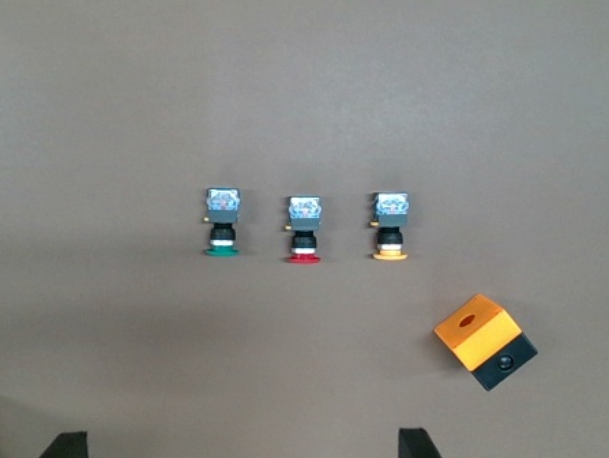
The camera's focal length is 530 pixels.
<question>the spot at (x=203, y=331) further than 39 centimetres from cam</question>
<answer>yes</answer>
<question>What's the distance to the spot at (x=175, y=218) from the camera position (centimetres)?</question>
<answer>62.1 centimetres</answer>
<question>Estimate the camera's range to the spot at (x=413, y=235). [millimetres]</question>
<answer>639 millimetres</answer>
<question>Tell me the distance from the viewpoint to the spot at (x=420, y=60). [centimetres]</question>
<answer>61.3 centimetres</answer>
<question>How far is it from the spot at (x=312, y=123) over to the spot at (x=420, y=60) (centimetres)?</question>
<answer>14.1 centimetres</answer>
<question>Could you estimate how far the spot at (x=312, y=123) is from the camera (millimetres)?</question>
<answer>616 millimetres</answer>
